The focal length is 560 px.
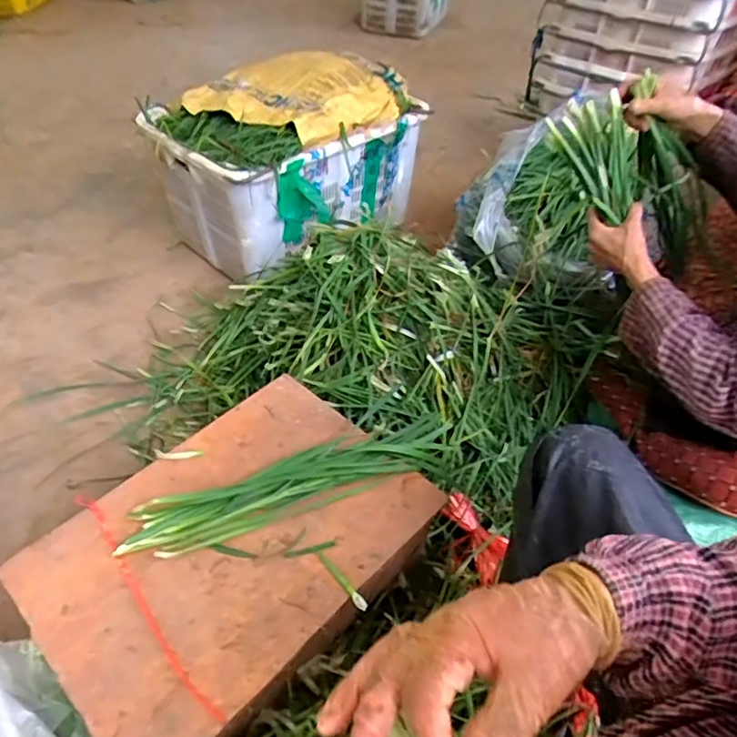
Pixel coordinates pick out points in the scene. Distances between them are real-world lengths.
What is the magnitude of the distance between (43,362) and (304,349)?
66.1 cm

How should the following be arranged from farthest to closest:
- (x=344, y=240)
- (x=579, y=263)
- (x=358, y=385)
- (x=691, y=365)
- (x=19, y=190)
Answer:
(x=19, y=190)
(x=579, y=263)
(x=344, y=240)
(x=358, y=385)
(x=691, y=365)

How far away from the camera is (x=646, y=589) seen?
1.063ft

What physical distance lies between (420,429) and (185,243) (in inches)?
41.32

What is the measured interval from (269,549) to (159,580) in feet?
0.422

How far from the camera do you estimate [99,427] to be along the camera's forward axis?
114.1 centimetres

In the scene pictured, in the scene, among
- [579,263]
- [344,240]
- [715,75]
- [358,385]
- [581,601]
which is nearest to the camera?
[581,601]

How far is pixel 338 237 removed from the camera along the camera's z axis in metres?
1.080

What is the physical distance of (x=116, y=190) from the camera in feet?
5.615

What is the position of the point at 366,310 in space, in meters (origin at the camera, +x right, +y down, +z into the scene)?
(-0.004, -0.101, 0.982)

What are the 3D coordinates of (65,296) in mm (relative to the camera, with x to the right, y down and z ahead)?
(-768, -183, 1420)

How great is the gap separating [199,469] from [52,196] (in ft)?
4.331

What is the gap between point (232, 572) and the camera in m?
0.657

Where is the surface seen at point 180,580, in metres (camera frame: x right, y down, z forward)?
(-0.218, 0.246, 0.651)

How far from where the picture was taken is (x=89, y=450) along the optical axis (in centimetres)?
109.6

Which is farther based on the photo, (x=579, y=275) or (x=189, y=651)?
(x=579, y=275)

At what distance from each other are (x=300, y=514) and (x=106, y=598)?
23.5cm

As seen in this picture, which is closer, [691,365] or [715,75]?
[691,365]

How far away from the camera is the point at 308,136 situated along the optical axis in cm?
122.7

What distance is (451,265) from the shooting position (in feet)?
3.326

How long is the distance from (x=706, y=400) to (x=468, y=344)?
40.5 centimetres

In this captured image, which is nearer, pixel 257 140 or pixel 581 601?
pixel 581 601

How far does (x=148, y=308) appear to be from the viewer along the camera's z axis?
4.563 feet
